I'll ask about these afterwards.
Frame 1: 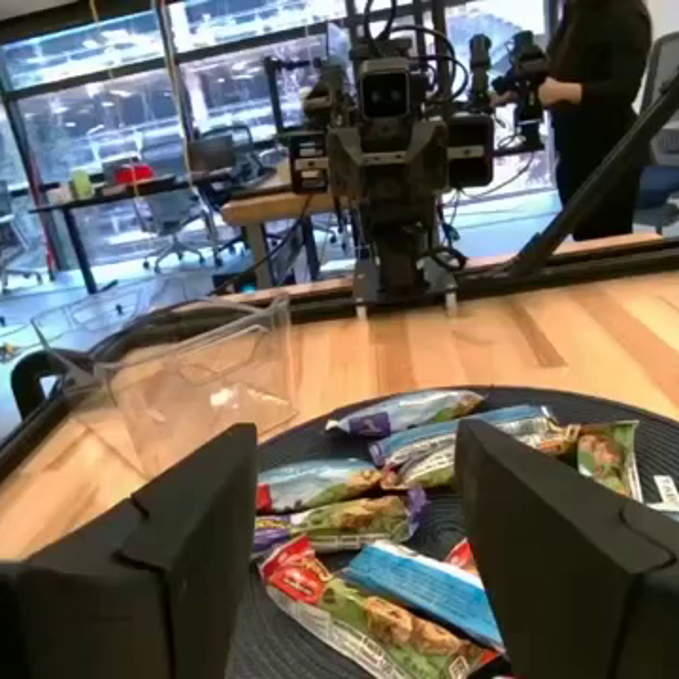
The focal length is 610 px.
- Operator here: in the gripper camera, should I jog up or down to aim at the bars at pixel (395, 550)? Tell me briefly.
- Needs to go down.
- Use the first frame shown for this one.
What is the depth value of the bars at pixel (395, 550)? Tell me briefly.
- Looks like 0.319 m.
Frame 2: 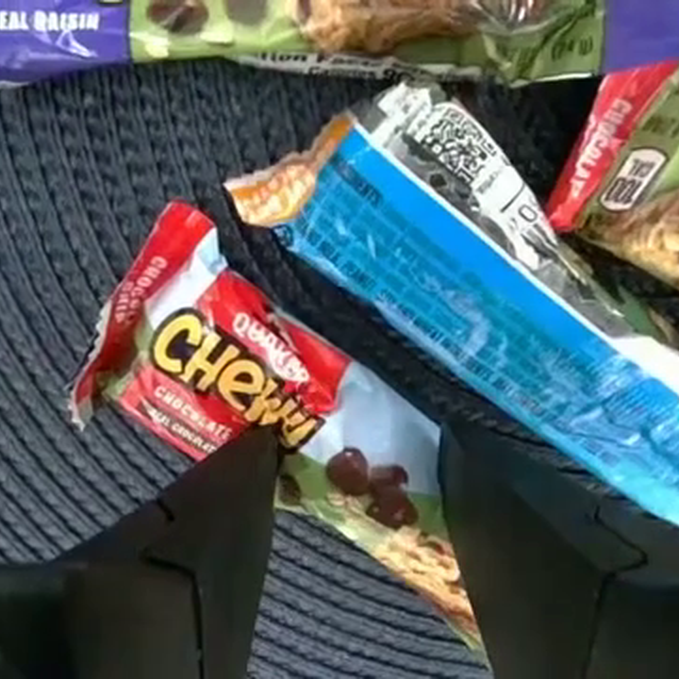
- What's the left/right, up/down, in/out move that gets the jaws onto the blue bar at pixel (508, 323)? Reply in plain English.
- Roughly 0.022 m to the right, 0.026 m up and 0.006 m back.
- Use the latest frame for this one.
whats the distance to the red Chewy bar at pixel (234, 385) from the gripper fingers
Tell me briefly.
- Looks like 0.026 m.
